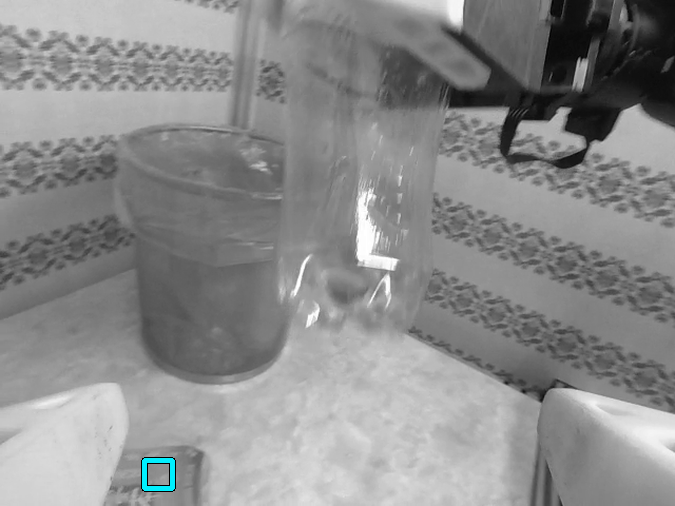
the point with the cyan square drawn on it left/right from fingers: Left 15 centimetres
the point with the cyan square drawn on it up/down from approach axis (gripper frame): Down 25 centimetres
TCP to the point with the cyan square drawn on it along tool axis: 17 centimetres
